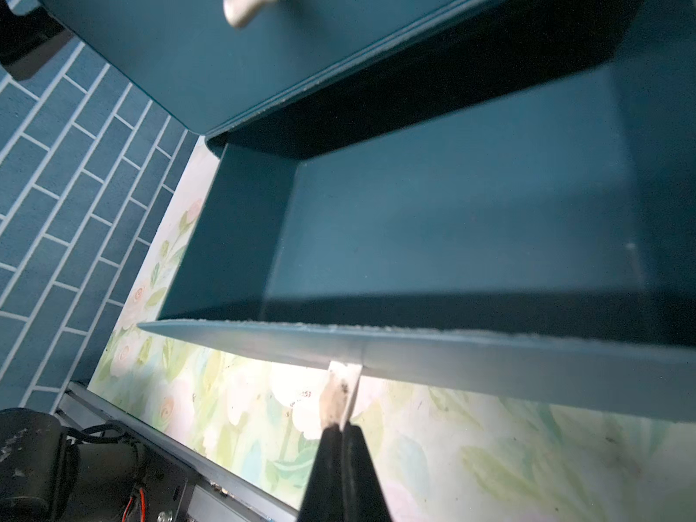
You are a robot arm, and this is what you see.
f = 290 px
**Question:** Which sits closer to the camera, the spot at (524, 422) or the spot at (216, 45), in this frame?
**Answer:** The spot at (216, 45).

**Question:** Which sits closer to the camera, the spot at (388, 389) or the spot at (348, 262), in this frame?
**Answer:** The spot at (348, 262).

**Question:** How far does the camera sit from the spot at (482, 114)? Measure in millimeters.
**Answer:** About 156 millimetres.

